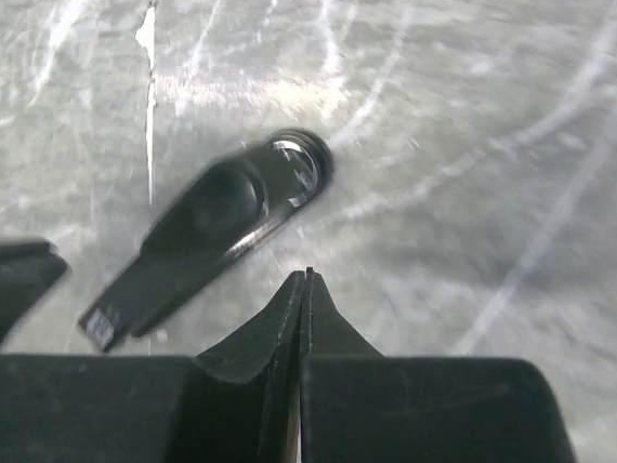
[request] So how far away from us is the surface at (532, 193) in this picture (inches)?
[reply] Roughly 7.3 in.
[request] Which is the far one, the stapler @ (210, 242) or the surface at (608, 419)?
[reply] It would be the surface at (608, 419).
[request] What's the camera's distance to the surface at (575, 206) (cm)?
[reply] Looks like 18.2 cm.
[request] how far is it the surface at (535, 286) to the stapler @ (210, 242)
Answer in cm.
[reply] I'd say 14.7 cm.
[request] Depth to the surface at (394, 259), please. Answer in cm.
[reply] I'd estimate 20.6 cm.
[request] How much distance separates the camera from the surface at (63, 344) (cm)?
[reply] Its depth is about 26.5 cm.
